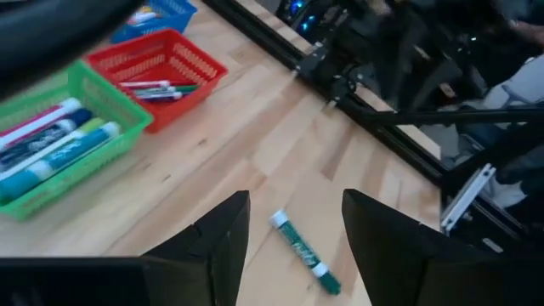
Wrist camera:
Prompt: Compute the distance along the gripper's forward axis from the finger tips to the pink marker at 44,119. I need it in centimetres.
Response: 18.0 cm

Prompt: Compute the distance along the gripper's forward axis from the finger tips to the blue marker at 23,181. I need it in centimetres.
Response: 10.5 cm

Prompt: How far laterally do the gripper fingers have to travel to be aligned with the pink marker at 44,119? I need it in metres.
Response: left: 0.248 m

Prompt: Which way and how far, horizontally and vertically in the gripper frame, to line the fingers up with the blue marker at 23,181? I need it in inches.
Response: left: 8.5 in; down: 1.6 in

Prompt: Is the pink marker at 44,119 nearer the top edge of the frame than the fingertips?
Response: yes

